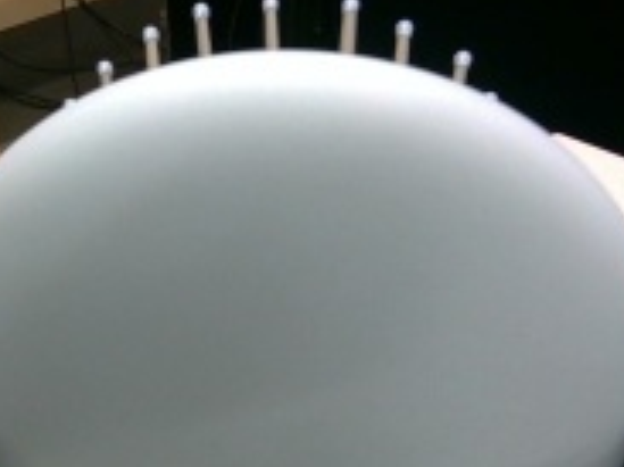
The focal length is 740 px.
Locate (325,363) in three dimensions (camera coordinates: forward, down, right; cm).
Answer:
(7.0, 1.2, 0.1)

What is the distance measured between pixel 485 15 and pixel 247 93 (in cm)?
115.0

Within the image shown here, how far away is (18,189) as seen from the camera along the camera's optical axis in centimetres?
6.6

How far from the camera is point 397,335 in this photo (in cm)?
7.0

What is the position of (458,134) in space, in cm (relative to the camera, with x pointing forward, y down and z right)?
(7.0, -0.9, 1.3)

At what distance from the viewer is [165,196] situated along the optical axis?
66 millimetres

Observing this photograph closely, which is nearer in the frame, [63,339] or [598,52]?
[63,339]

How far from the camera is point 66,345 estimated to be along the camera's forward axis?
0.067 meters

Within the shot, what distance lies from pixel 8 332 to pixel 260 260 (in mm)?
25

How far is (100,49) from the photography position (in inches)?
82.66

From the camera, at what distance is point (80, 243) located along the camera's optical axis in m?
0.065

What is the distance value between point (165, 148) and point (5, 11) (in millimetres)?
1636

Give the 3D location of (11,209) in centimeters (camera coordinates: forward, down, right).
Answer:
(6.6, -0.2, -2.8)

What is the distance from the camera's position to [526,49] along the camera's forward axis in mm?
1127

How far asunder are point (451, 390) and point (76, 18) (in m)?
2.271

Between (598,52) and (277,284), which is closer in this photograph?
(277,284)

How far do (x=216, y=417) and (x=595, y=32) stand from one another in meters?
1.080

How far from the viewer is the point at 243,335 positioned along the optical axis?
0.068 m

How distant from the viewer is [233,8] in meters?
1.445
